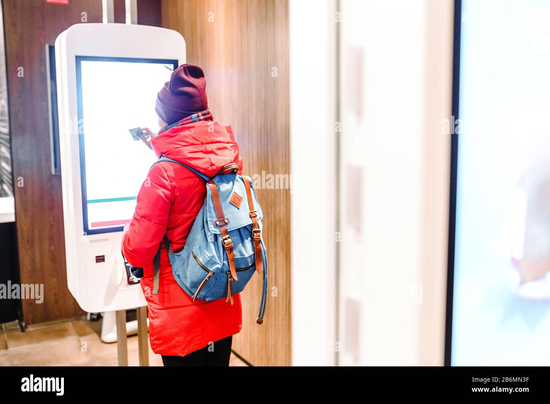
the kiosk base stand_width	0.13 m.
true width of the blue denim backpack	0.36 m.
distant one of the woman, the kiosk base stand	The kiosk base stand.
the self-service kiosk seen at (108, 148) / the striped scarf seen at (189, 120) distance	0.60 m.
